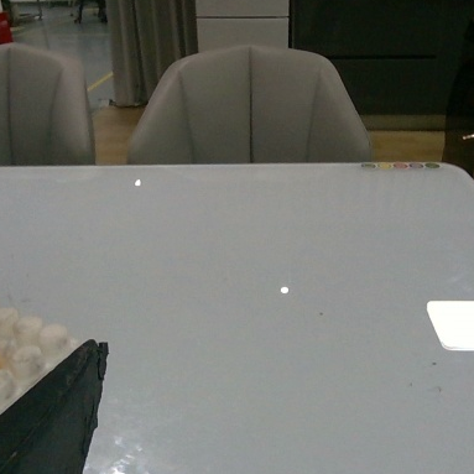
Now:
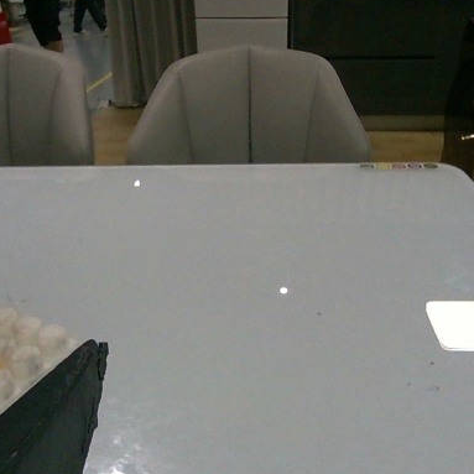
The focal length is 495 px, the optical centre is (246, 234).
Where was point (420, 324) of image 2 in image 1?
[421, 324]
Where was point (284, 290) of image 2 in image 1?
[285, 290]
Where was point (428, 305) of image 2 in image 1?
[429, 304]
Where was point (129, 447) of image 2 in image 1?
[130, 447]
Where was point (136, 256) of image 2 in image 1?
[137, 256]
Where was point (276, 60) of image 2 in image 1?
[278, 59]
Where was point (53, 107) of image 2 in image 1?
[54, 106]
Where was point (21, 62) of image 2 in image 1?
[22, 62]
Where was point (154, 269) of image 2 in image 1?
[155, 268]
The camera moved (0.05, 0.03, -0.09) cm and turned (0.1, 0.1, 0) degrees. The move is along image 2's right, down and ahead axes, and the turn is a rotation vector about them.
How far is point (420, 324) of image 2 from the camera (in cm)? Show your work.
Same point in image 1: (421, 324)
Lens distortion: small
Corrected for the turn = (421, 324) rotated by (-0.1, -0.1, 0) degrees = (420, 325)
Disparity in y = 325 − 324 = 1 px, too small to triangulate
Depth ≈ 50.5 cm
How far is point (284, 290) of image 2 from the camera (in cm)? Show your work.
Same point in image 1: (285, 290)
Lens distortion: small
Corrected for the turn = (285, 290) rotated by (-0.1, -0.1, 0) degrees = (284, 291)
Disparity in y = 291 − 290 = 1 px, too small to triangulate
Depth ≈ 56.2 cm
